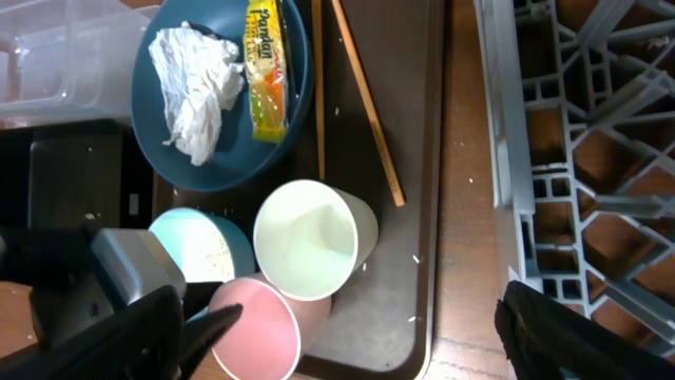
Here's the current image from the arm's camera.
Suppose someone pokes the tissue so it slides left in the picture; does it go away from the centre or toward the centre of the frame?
Away from the centre.
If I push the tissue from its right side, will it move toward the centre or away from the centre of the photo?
Away from the centre.
